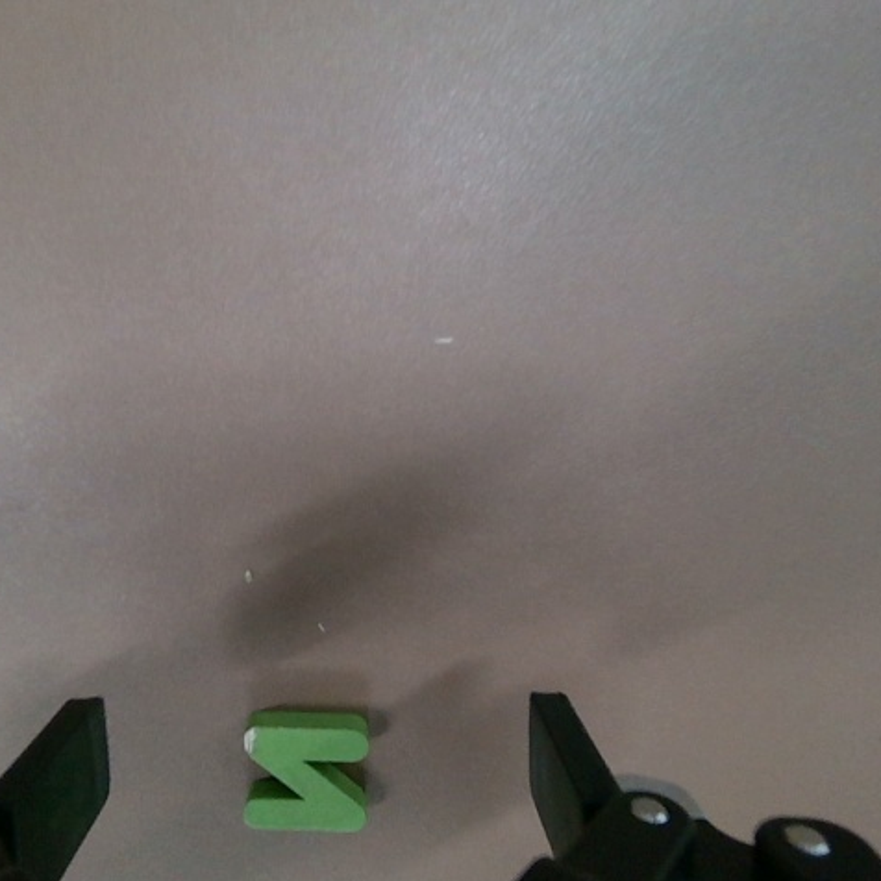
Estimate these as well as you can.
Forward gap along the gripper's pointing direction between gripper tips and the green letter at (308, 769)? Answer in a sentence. Moving straight along its axis, the tool tip reaches the level of the green letter at (308, 769) after 1.3 centimeters.
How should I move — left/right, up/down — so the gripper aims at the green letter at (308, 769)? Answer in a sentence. You point straight at the green letter at (308, 769) after moving 0.3 centimeters left and 2.3 centimeters down.
